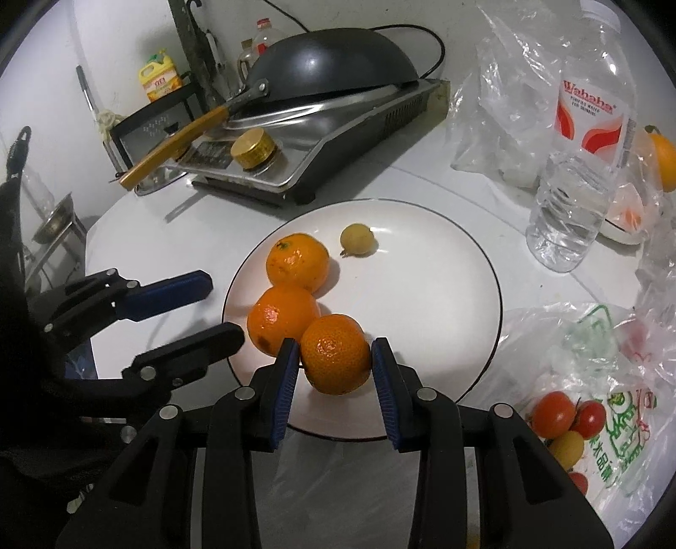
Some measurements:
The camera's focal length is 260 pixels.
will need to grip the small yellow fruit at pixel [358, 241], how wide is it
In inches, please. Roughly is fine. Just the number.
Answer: 1
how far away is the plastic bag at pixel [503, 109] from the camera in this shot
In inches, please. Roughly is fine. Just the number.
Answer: 6
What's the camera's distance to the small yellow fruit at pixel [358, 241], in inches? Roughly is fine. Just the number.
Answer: 7
